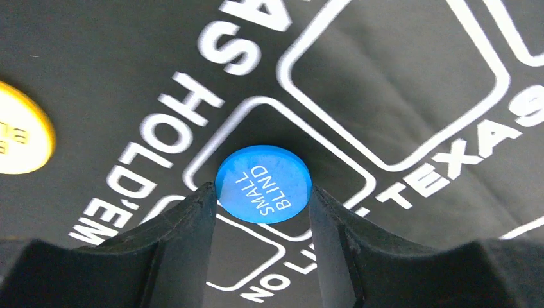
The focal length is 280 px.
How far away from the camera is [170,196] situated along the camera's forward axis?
0.15m

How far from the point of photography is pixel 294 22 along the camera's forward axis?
0.342ft

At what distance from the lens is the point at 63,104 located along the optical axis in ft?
0.39

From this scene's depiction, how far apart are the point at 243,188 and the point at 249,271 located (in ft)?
0.31

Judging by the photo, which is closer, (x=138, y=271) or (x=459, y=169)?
(x=138, y=271)

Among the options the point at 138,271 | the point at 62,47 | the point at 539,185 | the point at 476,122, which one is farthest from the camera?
the point at 539,185

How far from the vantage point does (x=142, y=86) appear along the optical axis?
115 mm

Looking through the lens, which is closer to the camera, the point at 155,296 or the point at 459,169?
the point at 155,296

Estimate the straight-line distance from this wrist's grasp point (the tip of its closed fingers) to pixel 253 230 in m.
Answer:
0.04

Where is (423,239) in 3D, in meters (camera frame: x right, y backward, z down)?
(0.110, -0.194, 0.058)

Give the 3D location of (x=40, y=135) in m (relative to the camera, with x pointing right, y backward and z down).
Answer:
(-0.100, -0.120, -0.009)

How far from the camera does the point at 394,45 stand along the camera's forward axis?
0.367 feet

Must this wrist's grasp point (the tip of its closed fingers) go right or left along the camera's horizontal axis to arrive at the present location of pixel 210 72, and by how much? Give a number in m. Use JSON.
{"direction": "left", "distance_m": 0.021}

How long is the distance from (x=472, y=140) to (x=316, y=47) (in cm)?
10.1

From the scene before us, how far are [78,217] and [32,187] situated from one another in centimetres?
2.8

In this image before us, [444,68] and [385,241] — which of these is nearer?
[385,241]

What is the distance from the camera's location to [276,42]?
0.355 ft

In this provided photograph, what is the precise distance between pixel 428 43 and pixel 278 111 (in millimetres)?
68

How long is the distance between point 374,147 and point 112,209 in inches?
5.81

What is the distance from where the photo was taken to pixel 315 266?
0.20 m

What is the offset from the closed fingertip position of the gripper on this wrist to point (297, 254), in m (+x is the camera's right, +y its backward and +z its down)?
(0.024, -0.044, 0.051)

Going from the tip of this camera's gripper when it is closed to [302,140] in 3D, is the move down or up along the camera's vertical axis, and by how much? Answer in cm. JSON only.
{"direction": "up", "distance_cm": 2.5}

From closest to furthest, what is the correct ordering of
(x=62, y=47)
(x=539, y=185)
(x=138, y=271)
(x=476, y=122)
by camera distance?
(x=138, y=271) < (x=62, y=47) < (x=476, y=122) < (x=539, y=185)

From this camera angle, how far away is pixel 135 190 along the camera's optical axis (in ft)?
0.49

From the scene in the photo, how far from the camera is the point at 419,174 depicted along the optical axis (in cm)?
15.6

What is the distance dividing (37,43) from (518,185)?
0.840 feet

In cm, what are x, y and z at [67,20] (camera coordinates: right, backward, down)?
(-7.2, -9.8, -4.9)
